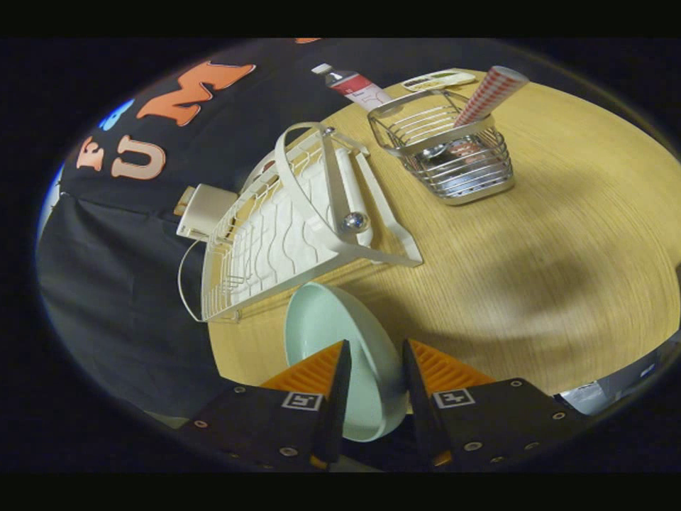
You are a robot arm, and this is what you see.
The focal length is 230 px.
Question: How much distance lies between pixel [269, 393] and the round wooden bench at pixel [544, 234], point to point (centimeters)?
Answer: 20.2cm

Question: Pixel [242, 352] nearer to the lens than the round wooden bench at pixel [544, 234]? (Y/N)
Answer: N

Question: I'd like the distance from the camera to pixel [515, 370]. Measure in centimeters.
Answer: 11.2cm

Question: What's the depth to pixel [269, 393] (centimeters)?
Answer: 7.5cm

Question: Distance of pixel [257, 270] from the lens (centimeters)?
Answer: 40.6cm

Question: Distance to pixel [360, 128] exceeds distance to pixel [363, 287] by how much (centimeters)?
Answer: 9.7cm

